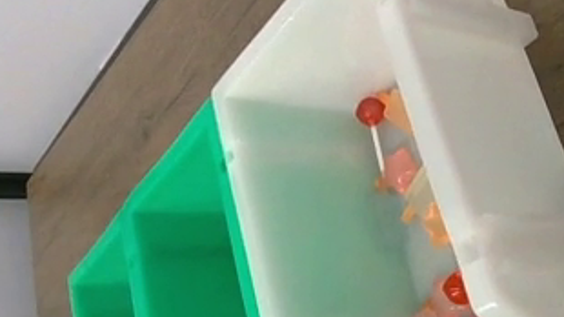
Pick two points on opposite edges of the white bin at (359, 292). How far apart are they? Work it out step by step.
True size ≈ 13.3 cm
Edge pixels: (240, 222), (562, 154)
Size in pixels = sqrt((562 - 240)^2 + (222 - 154)^2) = 329 px
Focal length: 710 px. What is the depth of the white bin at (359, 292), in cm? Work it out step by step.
Depth = focal length * true size / size in pixels = 710 * 13.3 / 329 = 28.7 cm
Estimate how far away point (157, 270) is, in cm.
38.9
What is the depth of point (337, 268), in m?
0.31
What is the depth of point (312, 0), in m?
0.26
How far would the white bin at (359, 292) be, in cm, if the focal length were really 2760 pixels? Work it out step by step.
Depth = focal length * true size / size in pixels = 2760 * 13.3 / 329 = 111.6 cm
